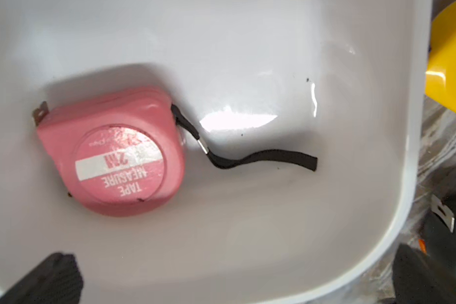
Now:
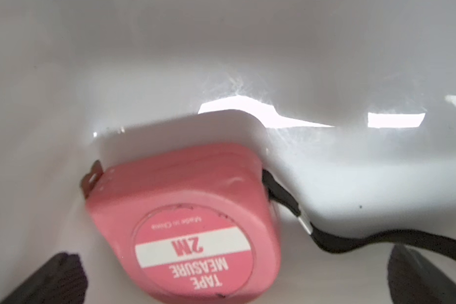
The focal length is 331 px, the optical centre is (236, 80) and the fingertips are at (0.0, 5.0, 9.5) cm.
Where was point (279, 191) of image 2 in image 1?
[184, 121]
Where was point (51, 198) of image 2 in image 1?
[6, 129]
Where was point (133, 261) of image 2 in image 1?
[73, 176]
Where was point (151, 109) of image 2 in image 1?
[87, 62]
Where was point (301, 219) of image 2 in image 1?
[201, 143]
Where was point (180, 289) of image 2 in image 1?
[109, 197]
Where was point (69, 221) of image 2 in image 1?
[22, 145]
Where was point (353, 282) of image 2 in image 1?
[237, 191]
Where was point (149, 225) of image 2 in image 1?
[86, 143]
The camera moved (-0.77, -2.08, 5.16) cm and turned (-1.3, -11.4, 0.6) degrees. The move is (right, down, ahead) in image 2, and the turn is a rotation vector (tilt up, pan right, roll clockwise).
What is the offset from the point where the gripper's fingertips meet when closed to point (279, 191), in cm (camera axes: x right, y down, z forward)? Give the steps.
Match in image 1: (184, 121)
Lens distortion: small
Without the rotation = (184, 121) rotated by (1.3, 11.4, -0.6) degrees = (251, 113)
Parallax in y = 113 - 191 = -78 px
Pixels from centre = 113 - 80 = 33 px
Depth = (focal length * move down - pixels from centre * move ahead) / parallax = (331 * (-2.08) - 33 * 5.16) / (-78) = (-688.48 - 170.28) / (-78) = -858.76 / (-78) = 11.0 cm
Right of the camera ≈ 1.4 cm
Down from the camera ≈ 3.5 cm
From the fingertips = (right, down, depth) - fingertips = (1.4, 3.5, 11.0) - (0.0, 5.0, 9.5) = (1.4, -1.5, 1.5) cm
Is that point where the fingertips would close? no
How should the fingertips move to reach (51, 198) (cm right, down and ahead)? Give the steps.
Match in image 1: (6, 129)
Lens distortion: small
Without the rotation = (6, 129) rotated by (1.3, 11.4, -0.6) degrees = (94, 118)
Parallax in y = 118 - 198 = -80 px
Pixels from centre = 118 - 80 = 38 px
Depth = (focal length * move down - pixels from centre * move ahead) / parallax = (331 * (-2.08) - 38 * 5.16) / (-80) = (-688.48 - 196.08) / (-80) = -884.56 / (-80) = 11.1 cm
Right of the camera ≈ -6.2 cm
Down from the camera ≈ 3.7 cm
From the fingertips = (right, down, depth) - fingertips = (-6.2, 3.7, 11.1) - (0.0, 5.0, 9.5) = (-6.2, -1.3, 1.6) cm
Is that point where the fingertips would close? no
